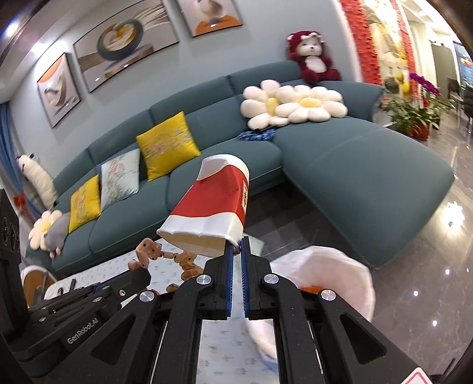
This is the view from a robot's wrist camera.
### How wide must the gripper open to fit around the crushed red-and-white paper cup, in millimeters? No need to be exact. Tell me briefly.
84 mm

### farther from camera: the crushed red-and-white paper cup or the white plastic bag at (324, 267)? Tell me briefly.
The more distant is the white plastic bag.

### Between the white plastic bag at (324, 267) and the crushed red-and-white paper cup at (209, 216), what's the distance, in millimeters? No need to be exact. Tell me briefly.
The distance is about 370 mm.

